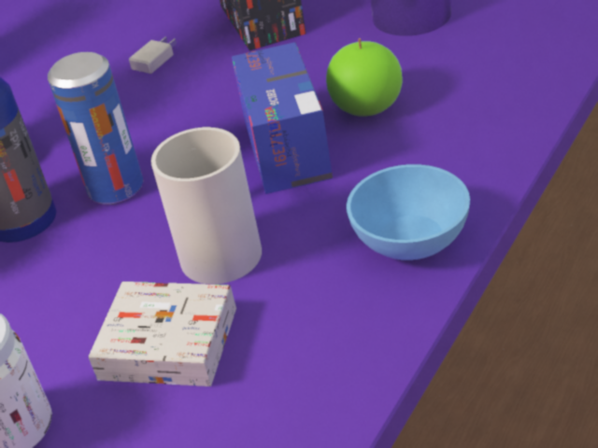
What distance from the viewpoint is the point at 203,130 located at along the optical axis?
827mm

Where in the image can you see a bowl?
(408, 210)

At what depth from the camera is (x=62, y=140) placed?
1.041 meters

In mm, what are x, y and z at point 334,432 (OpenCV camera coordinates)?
(25, 144, 713)

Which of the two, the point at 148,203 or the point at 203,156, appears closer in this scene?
the point at 203,156

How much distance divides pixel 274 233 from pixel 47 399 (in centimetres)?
24.0

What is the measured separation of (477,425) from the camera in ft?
6.128

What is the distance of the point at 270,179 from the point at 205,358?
22.3 cm

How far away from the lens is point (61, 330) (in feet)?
2.719

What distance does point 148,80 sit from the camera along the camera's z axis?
1107mm

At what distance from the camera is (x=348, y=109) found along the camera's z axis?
97.8 centimetres

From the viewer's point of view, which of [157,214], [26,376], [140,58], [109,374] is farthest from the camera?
[140,58]

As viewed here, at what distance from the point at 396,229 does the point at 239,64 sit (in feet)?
0.741

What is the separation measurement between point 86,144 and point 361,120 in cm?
26.3

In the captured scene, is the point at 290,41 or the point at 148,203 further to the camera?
the point at 290,41

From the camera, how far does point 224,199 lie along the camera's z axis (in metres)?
0.796

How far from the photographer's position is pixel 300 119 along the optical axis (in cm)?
88.5

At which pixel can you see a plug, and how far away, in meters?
[152,55], 1.115 meters

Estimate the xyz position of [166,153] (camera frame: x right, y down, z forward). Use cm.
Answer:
(-10.5, -5.6, 82.5)
